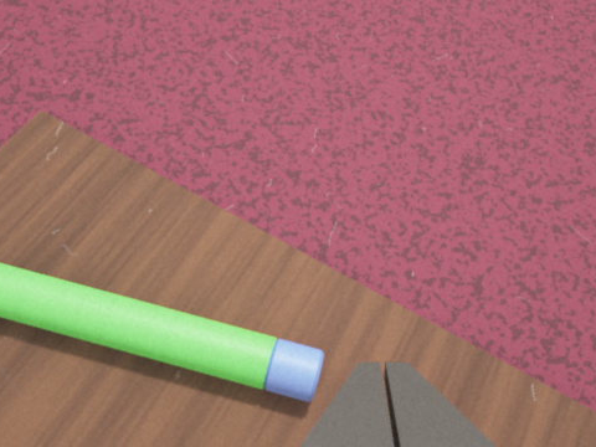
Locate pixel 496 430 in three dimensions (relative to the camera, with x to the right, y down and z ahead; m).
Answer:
(0.060, 0.063, 0.163)

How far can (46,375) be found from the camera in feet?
0.539

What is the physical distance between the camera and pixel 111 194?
0.639 ft

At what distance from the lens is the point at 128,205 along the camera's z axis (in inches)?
7.60

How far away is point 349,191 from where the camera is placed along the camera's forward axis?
204 mm

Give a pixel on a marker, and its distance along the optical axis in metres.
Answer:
(119, 322), 0.158 metres

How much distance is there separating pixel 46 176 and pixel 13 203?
14 mm

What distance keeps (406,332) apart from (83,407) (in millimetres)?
101

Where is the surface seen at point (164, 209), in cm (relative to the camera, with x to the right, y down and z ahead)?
(-4.7, -0.5, 19.3)

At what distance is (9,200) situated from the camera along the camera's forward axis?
192 millimetres

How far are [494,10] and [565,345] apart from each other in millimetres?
162

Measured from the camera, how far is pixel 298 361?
155mm

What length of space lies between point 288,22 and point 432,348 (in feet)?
0.512

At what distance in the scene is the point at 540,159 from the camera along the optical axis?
0.216 metres

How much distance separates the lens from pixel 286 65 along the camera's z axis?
23.2 cm
